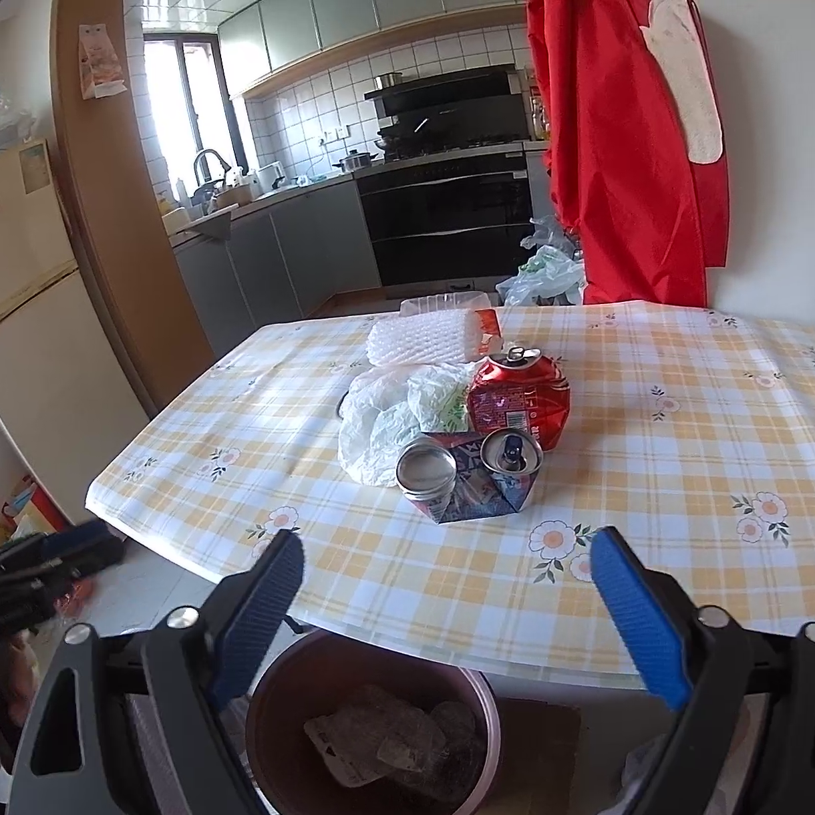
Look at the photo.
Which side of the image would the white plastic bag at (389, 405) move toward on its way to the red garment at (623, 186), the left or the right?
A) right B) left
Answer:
A) right
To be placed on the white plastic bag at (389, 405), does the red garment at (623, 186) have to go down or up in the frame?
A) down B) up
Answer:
A) down
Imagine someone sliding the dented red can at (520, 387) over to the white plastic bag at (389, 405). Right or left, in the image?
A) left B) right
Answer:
A) left
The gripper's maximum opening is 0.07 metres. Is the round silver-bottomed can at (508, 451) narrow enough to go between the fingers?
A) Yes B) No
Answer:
A) Yes
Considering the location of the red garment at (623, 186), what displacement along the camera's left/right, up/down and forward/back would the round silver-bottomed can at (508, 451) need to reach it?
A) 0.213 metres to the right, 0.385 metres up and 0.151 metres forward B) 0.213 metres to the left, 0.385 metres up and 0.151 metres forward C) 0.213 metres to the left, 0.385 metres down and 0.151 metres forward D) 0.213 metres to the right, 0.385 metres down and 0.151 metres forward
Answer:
A) 0.213 metres to the right, 0.385 metres up and 0.151 metres forward
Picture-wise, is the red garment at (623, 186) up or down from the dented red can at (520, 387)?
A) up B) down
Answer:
A) up
